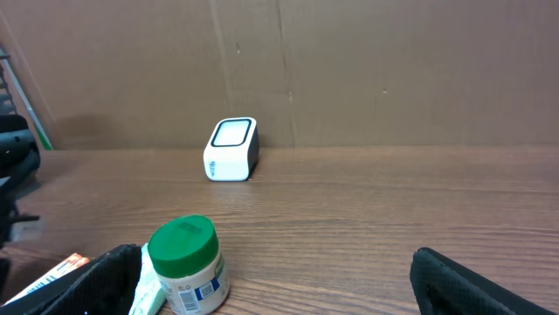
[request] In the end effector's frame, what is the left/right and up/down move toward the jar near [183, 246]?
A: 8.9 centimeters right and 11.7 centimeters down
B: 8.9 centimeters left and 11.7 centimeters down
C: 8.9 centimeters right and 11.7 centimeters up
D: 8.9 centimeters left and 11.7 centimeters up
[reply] B: 8.9 centimeters left and 11.7 centimeters down
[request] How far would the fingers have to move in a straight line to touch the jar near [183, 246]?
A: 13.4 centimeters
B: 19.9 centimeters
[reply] B: 19.9 centimeters
